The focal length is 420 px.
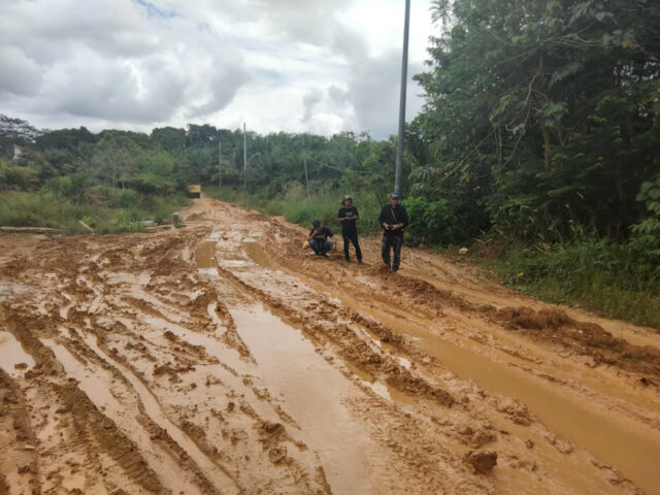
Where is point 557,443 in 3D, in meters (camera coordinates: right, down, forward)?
(1.63, 1.41, 3.04)

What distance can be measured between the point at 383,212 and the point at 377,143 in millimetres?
7883

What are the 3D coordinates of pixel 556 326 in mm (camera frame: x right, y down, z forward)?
(2837, 989, 5320)

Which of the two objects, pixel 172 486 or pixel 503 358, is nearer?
pixel 172 486

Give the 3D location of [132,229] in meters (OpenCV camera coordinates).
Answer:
(-7.55, -0.69, 16.23)

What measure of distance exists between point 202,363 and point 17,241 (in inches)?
446

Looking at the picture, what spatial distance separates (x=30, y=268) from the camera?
878cm

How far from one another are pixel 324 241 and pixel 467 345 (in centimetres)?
634

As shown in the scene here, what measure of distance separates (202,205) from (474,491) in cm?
3091

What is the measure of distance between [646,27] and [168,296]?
8592 millimetres

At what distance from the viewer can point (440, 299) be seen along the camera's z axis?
671 cm

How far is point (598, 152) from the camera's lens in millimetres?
7168

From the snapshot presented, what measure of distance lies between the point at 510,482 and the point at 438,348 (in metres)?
2.24

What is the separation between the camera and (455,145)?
33.8ft

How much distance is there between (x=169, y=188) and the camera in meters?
30.7

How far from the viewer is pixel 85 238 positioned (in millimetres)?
13594

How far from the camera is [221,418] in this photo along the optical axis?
3285 millimetres

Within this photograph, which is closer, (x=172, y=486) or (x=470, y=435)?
(x=172, y=486)

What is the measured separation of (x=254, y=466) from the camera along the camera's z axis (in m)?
2.71

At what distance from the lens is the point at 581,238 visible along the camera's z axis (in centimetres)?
768

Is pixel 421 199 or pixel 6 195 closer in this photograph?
pixel 421 199

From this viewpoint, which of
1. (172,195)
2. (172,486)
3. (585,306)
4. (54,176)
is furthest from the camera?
(172,195)

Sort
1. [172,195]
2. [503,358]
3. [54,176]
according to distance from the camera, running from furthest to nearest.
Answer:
1. [172,195]
2. [54,176]
3. [503,358]
